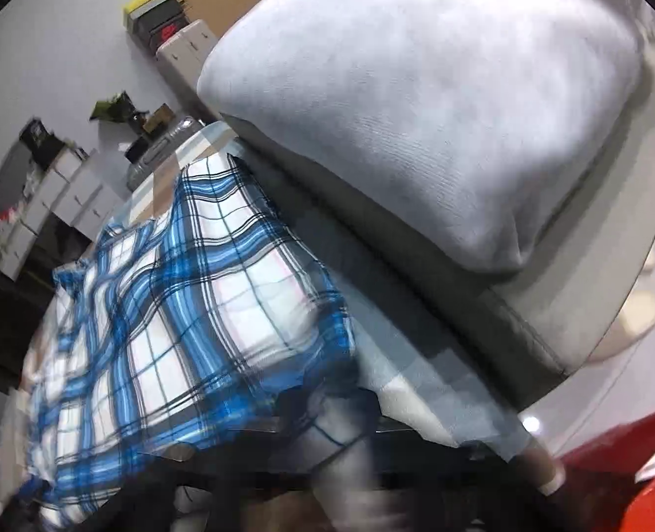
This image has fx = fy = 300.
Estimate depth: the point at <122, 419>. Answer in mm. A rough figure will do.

I'd say 150 mm.

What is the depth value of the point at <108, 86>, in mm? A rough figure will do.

1246 mm, roughly.

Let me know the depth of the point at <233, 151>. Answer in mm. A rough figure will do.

354 mm or so.

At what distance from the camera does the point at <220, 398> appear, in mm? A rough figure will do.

I'd say 135 mm.

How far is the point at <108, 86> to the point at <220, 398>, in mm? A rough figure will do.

2059 mm or so.

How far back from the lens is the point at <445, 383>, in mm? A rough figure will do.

About 114 mm from the camera.

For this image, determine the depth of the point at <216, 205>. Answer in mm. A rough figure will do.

The point at <216, 205> sits about 231 mm away.

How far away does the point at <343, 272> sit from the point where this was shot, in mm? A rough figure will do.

168 mm from the camera.

